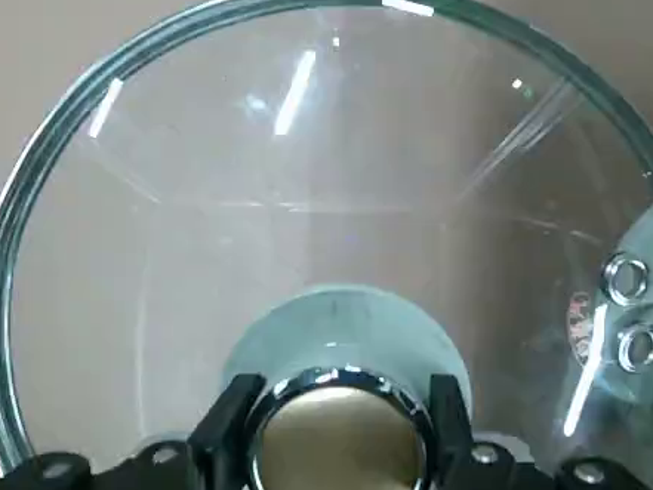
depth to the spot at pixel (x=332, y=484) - 5 inches.
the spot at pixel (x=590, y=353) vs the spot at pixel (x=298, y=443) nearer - The spot at pixel (x=298, y=443).
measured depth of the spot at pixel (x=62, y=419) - 9 inches.
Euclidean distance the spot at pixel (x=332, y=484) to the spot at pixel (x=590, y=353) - 5 inches.
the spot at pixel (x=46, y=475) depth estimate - 4 inches.
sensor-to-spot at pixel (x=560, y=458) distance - 9 inches.
